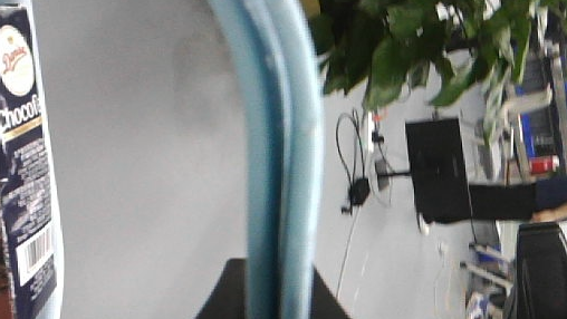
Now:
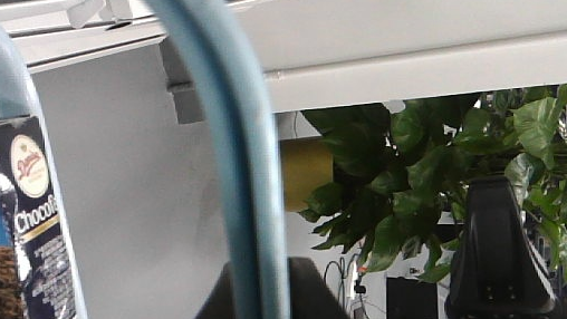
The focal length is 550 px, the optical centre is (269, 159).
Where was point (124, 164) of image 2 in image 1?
[62, 24]
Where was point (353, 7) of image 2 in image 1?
out of view
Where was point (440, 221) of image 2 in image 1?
[448, 38]
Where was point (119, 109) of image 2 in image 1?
out of view
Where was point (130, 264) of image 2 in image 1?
[98, 138]
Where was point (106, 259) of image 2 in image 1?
[66, 134]
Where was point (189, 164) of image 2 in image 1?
[148, 19]
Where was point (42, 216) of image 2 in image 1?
moved
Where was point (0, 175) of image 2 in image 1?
moved
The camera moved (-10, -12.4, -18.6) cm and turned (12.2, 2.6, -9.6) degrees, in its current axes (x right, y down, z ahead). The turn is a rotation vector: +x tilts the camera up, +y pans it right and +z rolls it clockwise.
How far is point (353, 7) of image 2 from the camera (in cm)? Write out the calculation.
Same point in image 1: out of view, so can't triangulate
Depth by eye ≈ 125.0 cm
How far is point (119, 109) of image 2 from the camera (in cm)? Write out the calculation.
Same point in image 1: out of view, so can't triangulate
Depth by eye ≈ 141.3 cm
